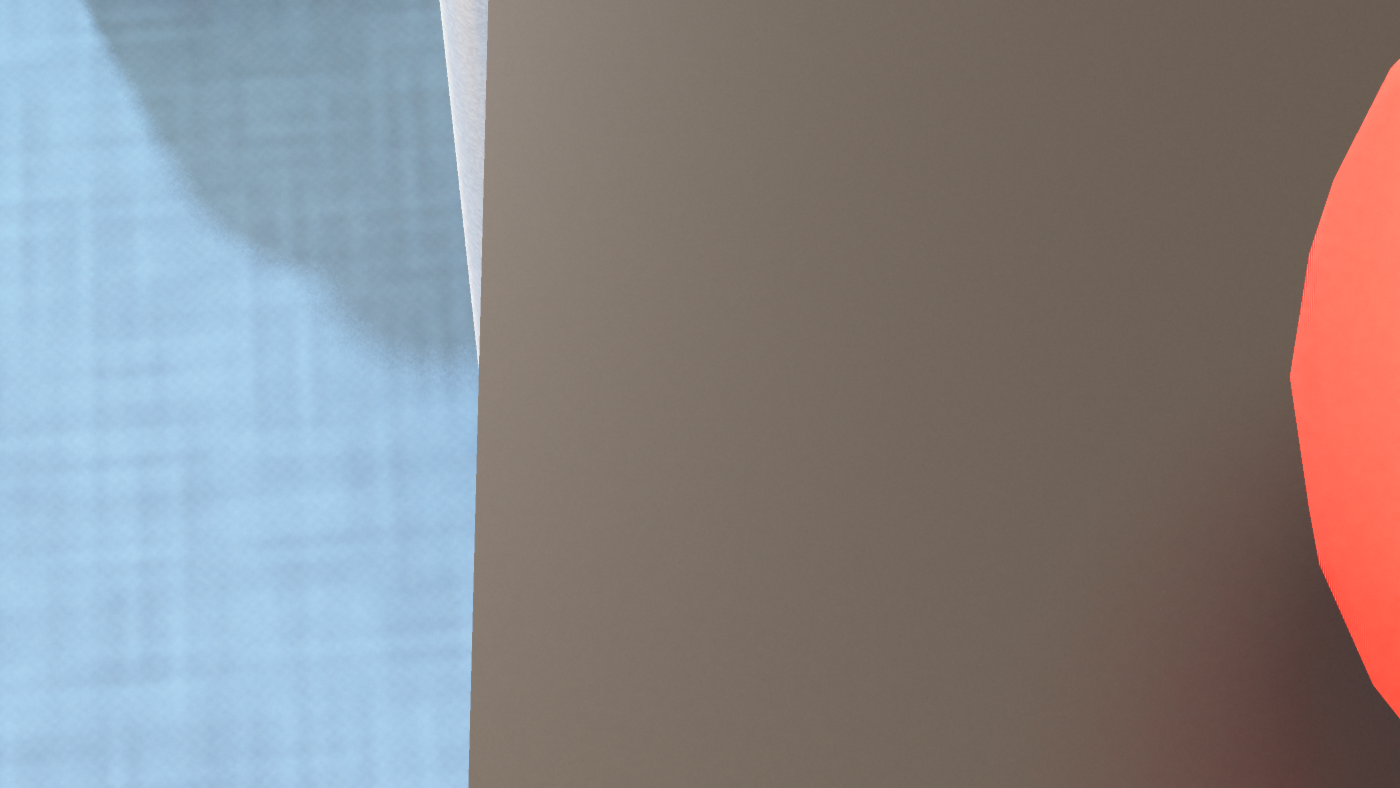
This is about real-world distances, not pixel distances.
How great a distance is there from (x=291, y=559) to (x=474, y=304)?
14.8cm

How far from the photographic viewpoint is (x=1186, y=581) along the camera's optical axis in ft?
0.639

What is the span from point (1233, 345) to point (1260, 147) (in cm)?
1.5

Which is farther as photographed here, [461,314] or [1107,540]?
[461,314]

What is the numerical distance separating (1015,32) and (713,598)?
46mm

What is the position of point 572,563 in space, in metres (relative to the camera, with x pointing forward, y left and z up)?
(0.195, 0.008, -0.010)

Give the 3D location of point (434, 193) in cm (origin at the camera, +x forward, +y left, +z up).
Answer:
(44.8, 3.7, 2.8)

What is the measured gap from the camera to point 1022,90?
0.212m

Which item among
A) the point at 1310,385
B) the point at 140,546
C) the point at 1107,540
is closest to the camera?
the point at 1310,385

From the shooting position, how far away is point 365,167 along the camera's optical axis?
1.475 feet

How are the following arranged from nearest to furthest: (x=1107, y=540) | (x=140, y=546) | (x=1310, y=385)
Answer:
(x=1310, y=385) → (x=1107, y=540) → (x=140, y=546)

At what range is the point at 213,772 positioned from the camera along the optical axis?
40.6 cm

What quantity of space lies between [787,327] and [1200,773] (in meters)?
0.038

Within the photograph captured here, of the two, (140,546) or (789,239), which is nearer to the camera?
(789,239)

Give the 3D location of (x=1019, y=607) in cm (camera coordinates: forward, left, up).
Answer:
(19.4, -1.9, -1.3)

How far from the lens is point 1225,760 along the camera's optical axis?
0.621ft

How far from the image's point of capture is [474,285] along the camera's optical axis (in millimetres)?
276

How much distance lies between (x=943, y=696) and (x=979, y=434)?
0.018 meters

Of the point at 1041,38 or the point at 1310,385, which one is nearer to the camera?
the point at 1310,385

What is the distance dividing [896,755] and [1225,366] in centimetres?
3.4

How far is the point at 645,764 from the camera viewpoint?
7.44 inches

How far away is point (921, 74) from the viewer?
8.36 inches

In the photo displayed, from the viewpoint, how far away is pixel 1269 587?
0.639 feet
